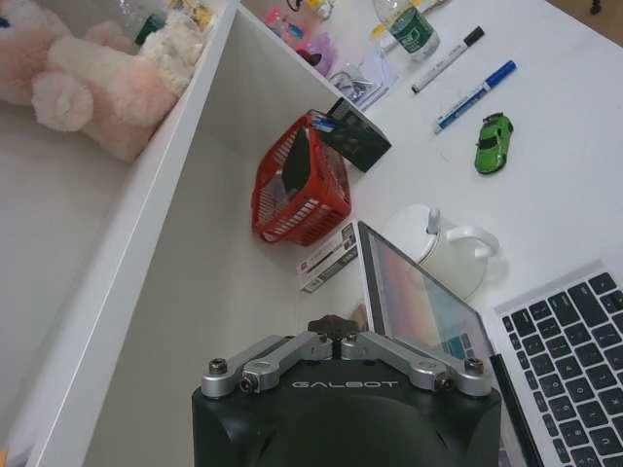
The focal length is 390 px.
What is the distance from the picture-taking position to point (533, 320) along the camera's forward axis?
364 mm

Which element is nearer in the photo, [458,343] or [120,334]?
[120,334]

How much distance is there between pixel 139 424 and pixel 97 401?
10.69 inches

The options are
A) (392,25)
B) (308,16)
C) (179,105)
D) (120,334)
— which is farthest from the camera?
(308,16)

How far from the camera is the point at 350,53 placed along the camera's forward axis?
1.064 m

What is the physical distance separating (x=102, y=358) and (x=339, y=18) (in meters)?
1.369

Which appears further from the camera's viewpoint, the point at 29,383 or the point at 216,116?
the point at 216,116

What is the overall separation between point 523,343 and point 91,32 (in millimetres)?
689

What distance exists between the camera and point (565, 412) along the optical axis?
0.311 metres

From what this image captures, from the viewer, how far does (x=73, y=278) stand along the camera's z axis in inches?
17.78

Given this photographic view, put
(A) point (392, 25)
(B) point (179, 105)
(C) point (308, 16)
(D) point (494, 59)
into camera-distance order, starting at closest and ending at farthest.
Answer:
(B) point (179, 105)
(D) point (494, 59)
(A) point (392, 25)
(C) point (308, 16)

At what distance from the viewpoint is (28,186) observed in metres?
0.476

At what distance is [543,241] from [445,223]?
0.104 m

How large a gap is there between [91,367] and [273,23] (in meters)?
1.475

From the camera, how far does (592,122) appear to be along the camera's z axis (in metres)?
0.420

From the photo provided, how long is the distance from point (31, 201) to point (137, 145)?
14.6 centimetres

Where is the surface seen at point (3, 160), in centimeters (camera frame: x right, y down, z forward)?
(-38.6, -9.9, 47.2)

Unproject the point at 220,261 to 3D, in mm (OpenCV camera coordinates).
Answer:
(-154, 37, 633)

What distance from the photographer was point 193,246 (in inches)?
24.04

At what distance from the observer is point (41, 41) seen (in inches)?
18.25

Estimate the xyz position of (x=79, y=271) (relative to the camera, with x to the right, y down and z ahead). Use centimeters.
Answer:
(-27.6, 3.9, 44.8)

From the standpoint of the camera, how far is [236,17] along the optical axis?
2.169 ft

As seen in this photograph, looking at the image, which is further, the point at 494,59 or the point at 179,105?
the point at 494,59
